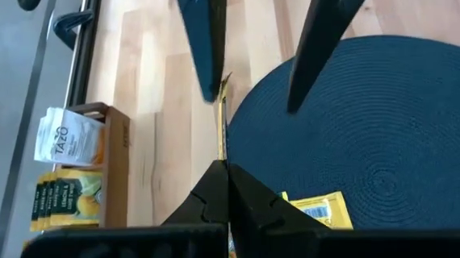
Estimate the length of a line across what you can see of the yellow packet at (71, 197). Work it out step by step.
Actual span ≈ 5.5 cm
Edges: (53, 196), (101, 201)
Span in pixels = sqrt((101 - 53)^2 + (201 - 196)^2) = 48 px
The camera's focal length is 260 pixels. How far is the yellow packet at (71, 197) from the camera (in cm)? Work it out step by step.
Distance from the camera = focal length * actual span / span in pixels = 260 * 5.5 / 48 = 29.8 cm
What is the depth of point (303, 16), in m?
0.38
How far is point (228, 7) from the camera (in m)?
0.42
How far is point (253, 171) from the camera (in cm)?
32.4
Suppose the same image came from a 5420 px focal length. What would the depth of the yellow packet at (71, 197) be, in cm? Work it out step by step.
Distance from the camera = focal length * actual span / span in pixels = 5420 * 5.5 / 48 = 621.0 cm
